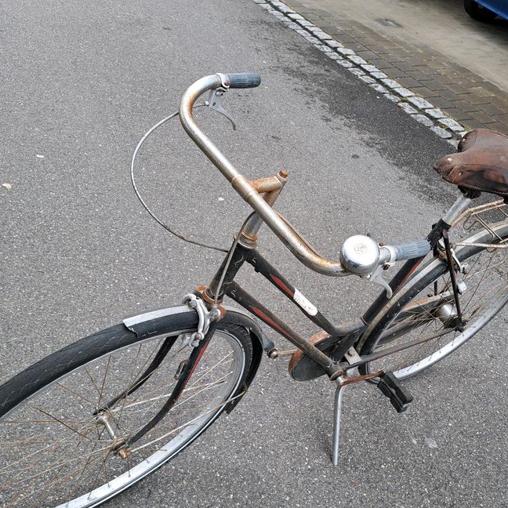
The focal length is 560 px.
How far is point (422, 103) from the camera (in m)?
5.570
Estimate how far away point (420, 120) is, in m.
5.340
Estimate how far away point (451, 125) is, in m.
5.322
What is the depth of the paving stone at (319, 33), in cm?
653.5
